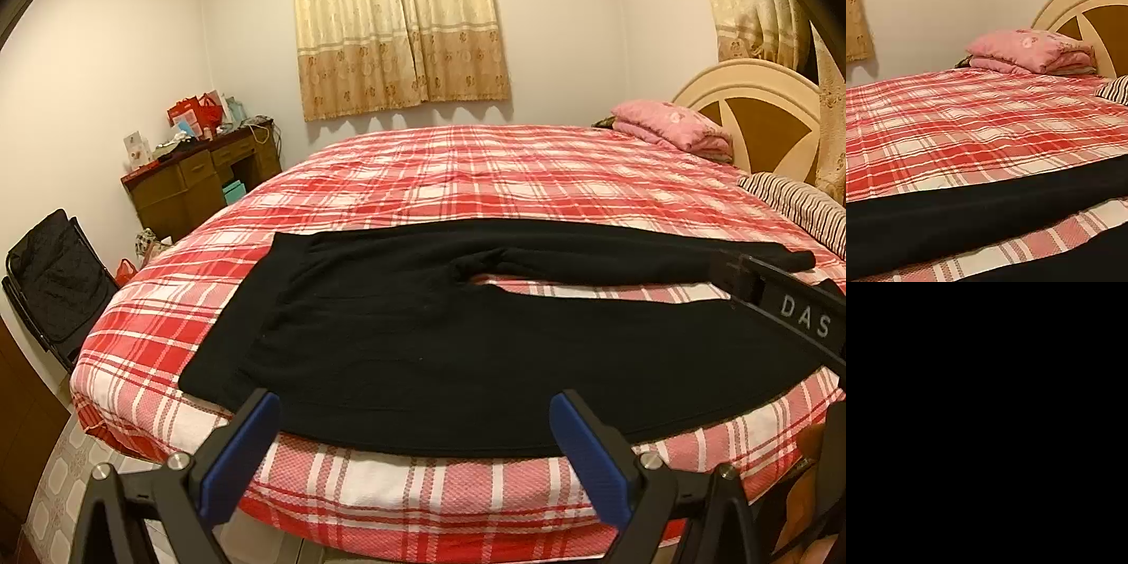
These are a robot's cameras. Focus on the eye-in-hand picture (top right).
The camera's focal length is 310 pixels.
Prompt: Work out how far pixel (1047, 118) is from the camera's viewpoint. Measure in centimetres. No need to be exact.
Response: I'd estimate 71 centimetres.

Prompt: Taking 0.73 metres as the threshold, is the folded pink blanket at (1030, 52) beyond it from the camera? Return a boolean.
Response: True

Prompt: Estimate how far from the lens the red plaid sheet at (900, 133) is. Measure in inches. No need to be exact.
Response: About 24 inches from the camera.

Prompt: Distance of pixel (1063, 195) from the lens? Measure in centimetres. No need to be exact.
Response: 35 centimetres from the camera.

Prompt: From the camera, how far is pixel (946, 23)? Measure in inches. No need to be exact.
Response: Its depth is about 91 inches.

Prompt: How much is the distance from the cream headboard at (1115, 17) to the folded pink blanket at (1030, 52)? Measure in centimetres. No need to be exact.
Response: Roughly 46 centimetres in a straight line.

